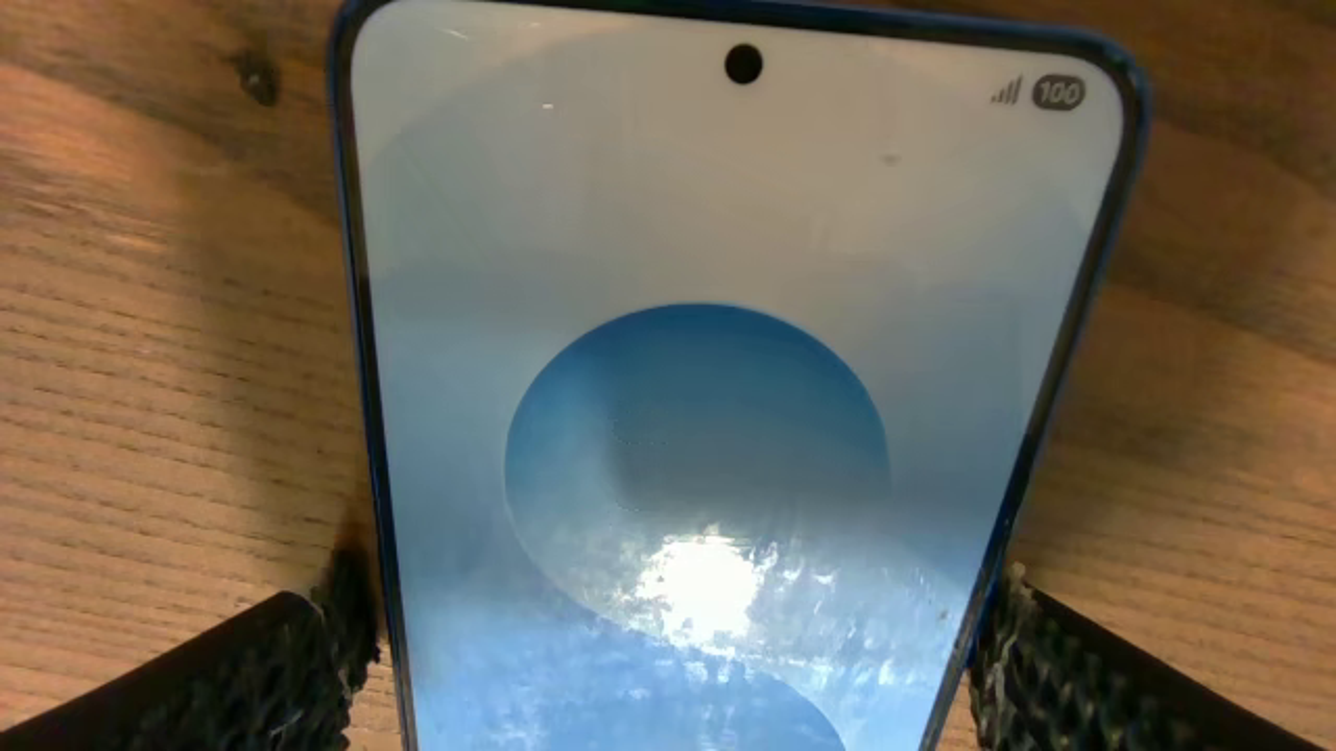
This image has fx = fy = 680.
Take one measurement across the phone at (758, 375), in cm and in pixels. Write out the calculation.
Real span: about 7.6 cm
Edges: (364, 375), (1061, 375)
Span in the image = 1061 - 364 = 697 px
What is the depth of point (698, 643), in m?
0.087
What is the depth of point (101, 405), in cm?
8.3
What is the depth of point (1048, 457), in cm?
8.7
